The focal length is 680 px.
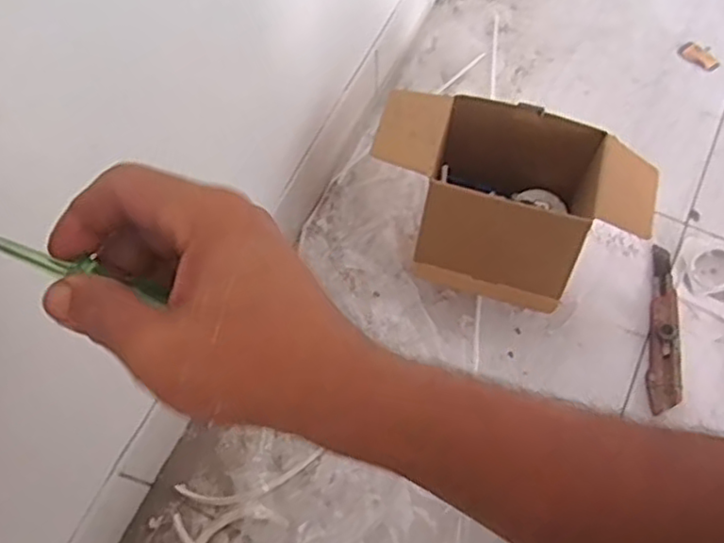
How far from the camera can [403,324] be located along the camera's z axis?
2.294 feet

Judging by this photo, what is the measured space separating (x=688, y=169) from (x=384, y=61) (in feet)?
1.246

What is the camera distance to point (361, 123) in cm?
79.0

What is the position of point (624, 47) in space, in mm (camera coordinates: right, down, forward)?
(332, -282, 855)

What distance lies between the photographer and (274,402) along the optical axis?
0.230 m

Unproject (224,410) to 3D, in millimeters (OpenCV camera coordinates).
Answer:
(-46, 47, 229)

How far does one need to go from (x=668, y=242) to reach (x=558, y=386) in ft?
0.724

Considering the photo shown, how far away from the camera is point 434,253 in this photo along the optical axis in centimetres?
64.6

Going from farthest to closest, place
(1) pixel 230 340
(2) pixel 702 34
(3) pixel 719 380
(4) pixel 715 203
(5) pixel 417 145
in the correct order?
(2) pixel 702 34 → (4) pixel 715 203 → (3) pixel 719 380 → (5) pixel 417 145 → (1) pixel 230 340

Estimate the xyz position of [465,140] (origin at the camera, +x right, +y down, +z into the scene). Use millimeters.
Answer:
(102, -129, 671)

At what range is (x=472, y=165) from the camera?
69.7 centimetres

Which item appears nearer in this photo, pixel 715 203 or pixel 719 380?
pixel 719 380

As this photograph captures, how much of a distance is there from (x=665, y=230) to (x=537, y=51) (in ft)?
0.915

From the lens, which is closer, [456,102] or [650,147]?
[456,102]

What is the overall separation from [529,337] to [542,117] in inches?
8.66

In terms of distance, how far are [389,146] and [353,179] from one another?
0.582ft

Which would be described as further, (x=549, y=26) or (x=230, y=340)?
(x=549, y=26)

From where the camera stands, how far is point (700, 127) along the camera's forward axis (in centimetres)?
81.2

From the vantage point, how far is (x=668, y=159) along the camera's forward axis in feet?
2.594

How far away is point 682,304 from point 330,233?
1.255 ft

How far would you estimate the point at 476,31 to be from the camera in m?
0.861

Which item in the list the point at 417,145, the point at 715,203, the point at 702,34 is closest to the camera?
the point at 417,145

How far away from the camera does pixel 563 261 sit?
1.998ft
